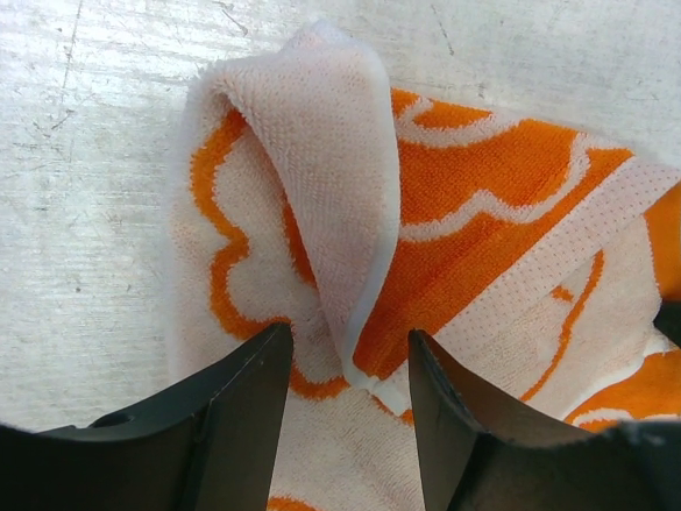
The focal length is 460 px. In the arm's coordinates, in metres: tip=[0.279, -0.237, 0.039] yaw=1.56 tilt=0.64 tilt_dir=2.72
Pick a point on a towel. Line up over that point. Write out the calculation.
Towel: at (356, 210)
Where the gripper would land: (343, 329)
Gap right in the image ≈ 0.003 m
Gap up in the image ≈ 0.041 m
Image right, in the arm's axes = (cos(yaw), sin(yaw)) = (cos(1.56), sin(1.56)) = (0.011, 1.000)
Image up, in the arm's axes = (-sin(yaw), cos(yaw)) = (-1.000, 0.011)
Move = gap right × image right + gap up × image up = 0.003 × (0.011, 1.000) + 0.041 × (-1.000, 0.011) = (-0.041, 0.003) m
Goal = tip + move = (0.279, -0.237) + (-0.041, 0.003) = (0.238, -0.234) m
Length of the move = √((-0.041)² + 0.003²) = 0.041 m
Already lined up (within 0.02 m)? 0.041 ≥ 0.02, so no
